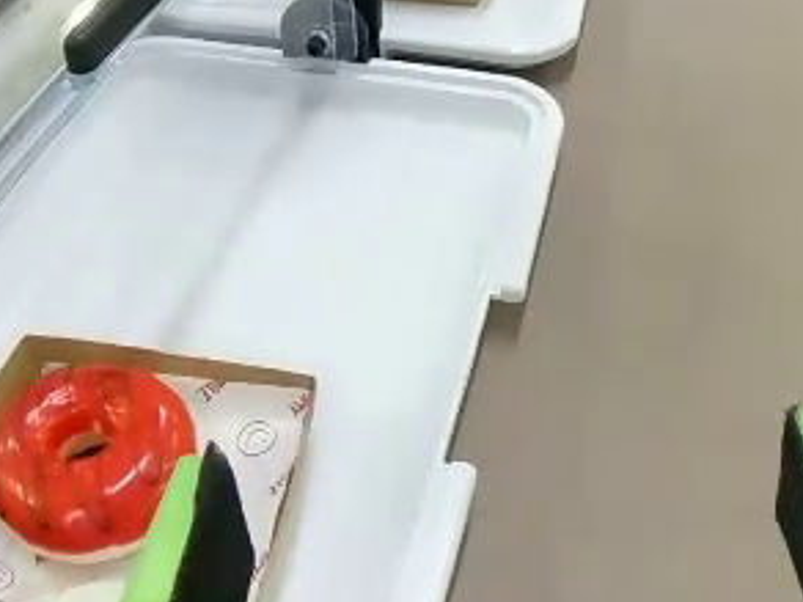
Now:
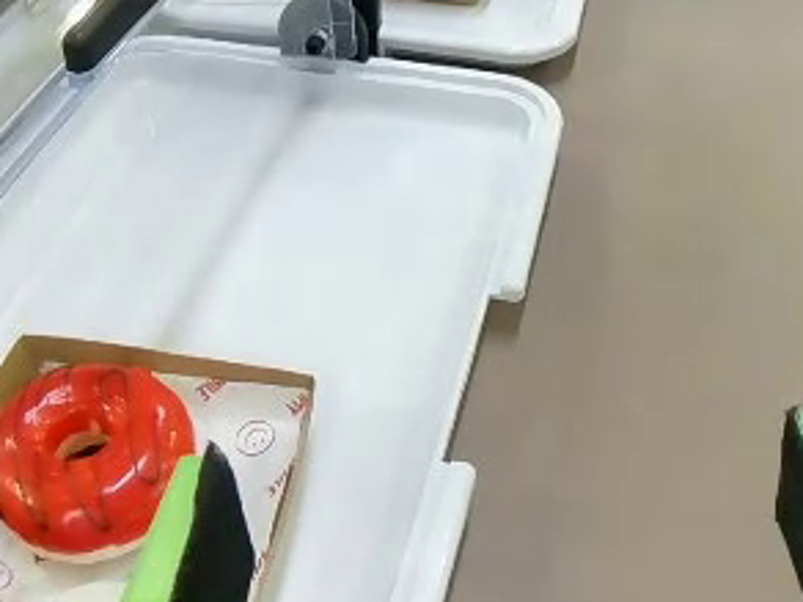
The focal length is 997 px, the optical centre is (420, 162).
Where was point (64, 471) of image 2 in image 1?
[66, 471]
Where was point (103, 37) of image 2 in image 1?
[104, 38]
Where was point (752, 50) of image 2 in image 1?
[752, 51]
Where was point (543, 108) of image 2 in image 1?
[543, 109]
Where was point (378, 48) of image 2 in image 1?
[379, 49]
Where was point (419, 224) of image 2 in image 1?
[420, 224]
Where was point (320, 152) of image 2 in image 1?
[321, 153]
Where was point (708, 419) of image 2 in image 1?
[708, 419]
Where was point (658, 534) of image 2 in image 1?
[659, 534]
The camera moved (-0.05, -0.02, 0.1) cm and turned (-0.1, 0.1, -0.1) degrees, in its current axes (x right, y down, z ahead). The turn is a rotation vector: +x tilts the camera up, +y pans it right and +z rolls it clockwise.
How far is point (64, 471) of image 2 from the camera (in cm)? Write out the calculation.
In image 1: (66, 471)
Lens distortion: too large to triangulate
Depth ≈ 36.9 cm
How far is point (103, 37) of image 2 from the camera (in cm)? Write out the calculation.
In image 1: (104, 38)
Lens distortion: too large to triangulate
Depth ≈ 31.9 cm
